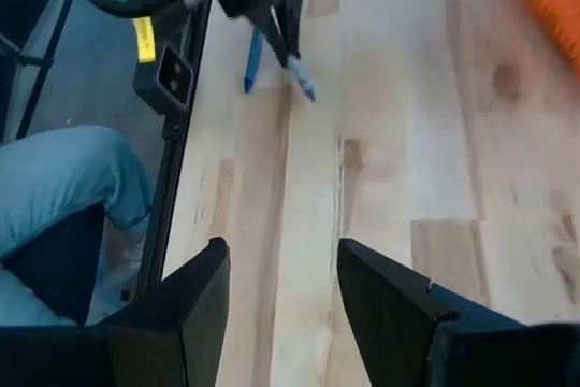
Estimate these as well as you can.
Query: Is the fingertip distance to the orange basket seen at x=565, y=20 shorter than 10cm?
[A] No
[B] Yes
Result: [A] No
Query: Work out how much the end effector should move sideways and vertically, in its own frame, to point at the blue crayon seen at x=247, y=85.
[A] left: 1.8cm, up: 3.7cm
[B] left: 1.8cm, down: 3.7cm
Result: [A] left: 1.8cm, up: 3.7cm
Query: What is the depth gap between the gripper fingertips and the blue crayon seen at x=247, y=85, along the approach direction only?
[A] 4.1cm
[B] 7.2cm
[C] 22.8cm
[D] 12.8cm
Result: [C] 22.8cm
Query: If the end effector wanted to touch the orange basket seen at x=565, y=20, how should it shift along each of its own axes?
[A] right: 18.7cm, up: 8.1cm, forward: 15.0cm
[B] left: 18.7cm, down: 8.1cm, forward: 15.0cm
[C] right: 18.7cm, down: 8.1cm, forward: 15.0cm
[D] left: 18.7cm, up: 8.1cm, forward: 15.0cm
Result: [A] right: 18.7cm, up: 8.1cm, forward: 15.0cm
